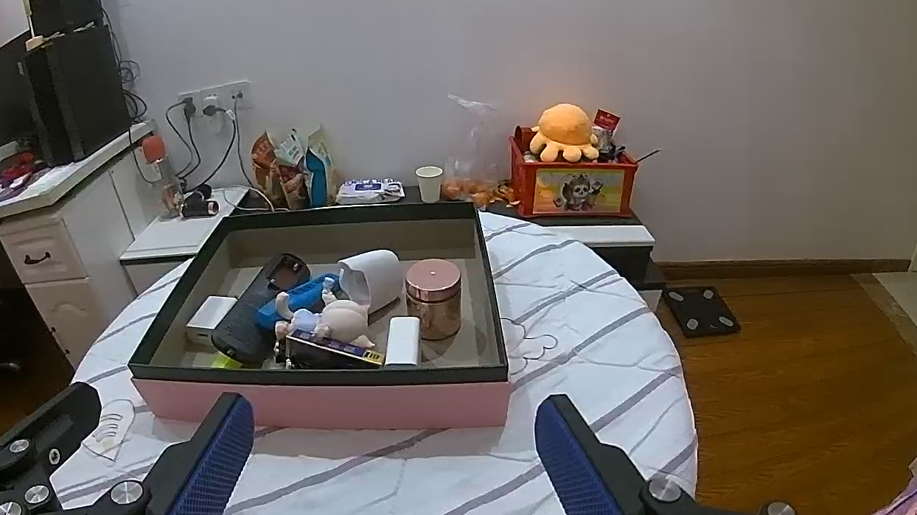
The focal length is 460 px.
### If an opening were sized for the orange plush but the rose-gold jar needed to pass through, would it be too wide or too narrow?
too wide

### Suppose a gap were cut just big enough for the orange plush to drop through. Could the rose-gold jar be dropped through it?
yes

### If the image is covered over from the bottom upward, is the rose-gold jar hidden before the orange plush?
yes

### If the photo were read like a map with north at the top, which of the orange plush or the rose-gold jar would be further south?
the rose-gold jar

